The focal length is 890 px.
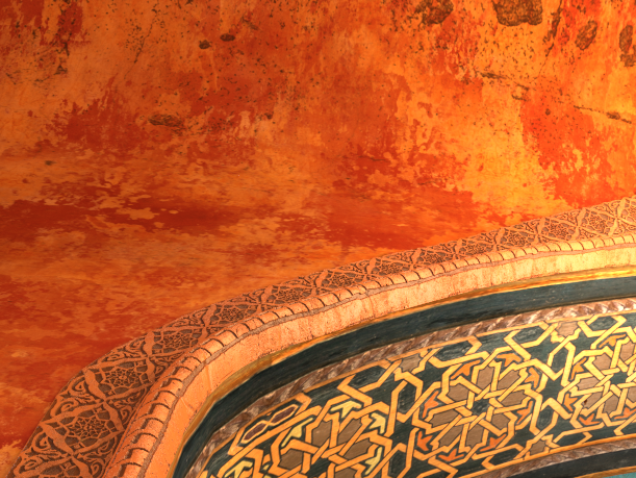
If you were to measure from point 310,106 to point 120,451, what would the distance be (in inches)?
79.2

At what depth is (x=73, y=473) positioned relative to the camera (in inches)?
83.5

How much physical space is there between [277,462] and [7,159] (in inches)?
58.8

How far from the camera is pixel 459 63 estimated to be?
3.90m

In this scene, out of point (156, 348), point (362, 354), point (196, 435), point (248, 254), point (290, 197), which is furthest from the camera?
point (290, 197)

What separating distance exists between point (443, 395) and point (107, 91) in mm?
1732

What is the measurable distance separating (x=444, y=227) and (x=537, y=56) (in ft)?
3.21

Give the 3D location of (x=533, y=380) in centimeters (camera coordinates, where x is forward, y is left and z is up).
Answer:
(344, -83, -55)

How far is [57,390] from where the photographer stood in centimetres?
242

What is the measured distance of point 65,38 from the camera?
394 centimetres

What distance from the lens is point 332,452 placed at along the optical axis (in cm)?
305

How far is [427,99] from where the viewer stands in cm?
384

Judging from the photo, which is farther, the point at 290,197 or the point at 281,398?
the point at 290,197

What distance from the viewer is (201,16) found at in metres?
3.97

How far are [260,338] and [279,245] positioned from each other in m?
0.68

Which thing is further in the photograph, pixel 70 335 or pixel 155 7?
pixel 155 7

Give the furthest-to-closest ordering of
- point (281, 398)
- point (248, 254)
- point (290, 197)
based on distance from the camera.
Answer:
1. point (290, 197)
2. point (248, 254)
3. point (281, 398)

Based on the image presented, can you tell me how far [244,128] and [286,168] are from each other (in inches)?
9.4

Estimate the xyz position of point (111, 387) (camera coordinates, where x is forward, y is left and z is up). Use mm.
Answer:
(2407, 477, -370)

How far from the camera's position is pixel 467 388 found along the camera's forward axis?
10.8ft

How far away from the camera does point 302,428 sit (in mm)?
2902

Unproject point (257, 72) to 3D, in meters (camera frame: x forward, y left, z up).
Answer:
(3.88, 0.23, 0.66)

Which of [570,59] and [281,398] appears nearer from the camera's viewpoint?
[281,398]
